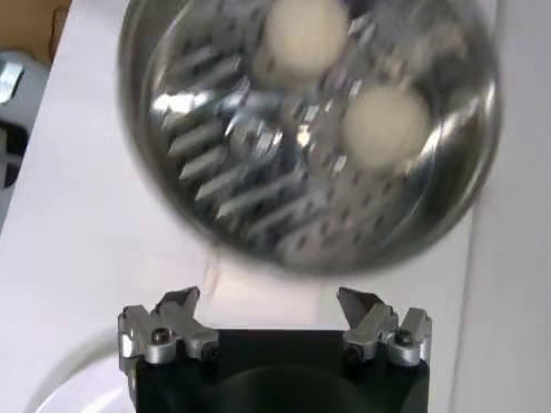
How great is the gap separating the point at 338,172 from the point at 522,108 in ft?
1.261

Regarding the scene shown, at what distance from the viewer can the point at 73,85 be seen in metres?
0.455

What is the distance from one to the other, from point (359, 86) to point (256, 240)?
178mm

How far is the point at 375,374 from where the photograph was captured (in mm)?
143

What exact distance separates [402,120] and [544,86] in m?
0.401

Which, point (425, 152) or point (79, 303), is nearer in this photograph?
point (425, 152)

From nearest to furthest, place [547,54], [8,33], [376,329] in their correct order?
[376,329], [547,54], [8,33]

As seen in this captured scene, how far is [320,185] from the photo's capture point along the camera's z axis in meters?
0.347

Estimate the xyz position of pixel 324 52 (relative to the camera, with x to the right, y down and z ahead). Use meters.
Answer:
(0.043, -0.135, 0.330)

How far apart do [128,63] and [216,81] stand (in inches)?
3.85

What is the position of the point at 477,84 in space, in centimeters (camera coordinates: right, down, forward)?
(16.2, -9.8, 30.9)

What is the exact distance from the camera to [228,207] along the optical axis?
329 mm

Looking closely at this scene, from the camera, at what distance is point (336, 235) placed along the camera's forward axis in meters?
0.344

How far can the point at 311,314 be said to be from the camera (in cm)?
28.3

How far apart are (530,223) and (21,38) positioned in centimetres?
146.0

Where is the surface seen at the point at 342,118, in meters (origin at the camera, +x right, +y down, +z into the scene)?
(0.063, -0.083, 0.356)

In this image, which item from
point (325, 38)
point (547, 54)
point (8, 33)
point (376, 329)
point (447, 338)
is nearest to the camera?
point (376, 329)

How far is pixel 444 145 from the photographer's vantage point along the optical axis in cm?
33.1

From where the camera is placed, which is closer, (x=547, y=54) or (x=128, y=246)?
(x=128, y=246)

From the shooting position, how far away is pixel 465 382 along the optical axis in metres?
0.486

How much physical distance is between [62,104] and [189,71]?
0.220 metres

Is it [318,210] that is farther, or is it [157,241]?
[157,241]

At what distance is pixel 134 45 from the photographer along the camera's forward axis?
0.265 m
